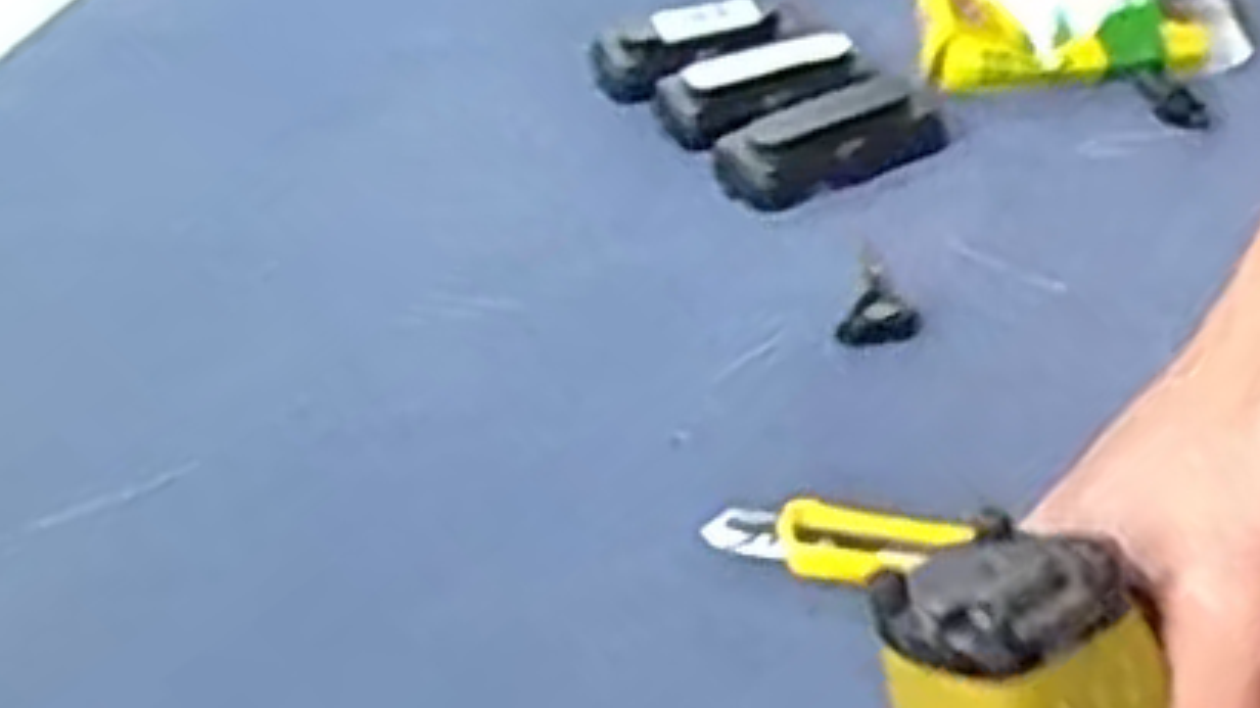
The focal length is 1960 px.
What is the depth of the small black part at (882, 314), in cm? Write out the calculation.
Opposite edges: (835, 328), (921, 320)
Actual span ~ 3.7 cm
Span in pixels = sqrt((921 - 835)**2 + (328 - 320)**2) = 86 px
Distance = focal length * actual span / span in pixels = 1960 * 3.7 / 86 = 84.3 cm
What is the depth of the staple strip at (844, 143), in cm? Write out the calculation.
Opposite edges: (721, 187), (936, 105)
Actual span ~ 10.9 cm
Span in pixels = sqrt((936 - 721)**2 + (187 - 105)**2) = 230 px
Distance = focal length * actual span / span in pixels = 1960 * 10.9 / 230 = 92.9 cm
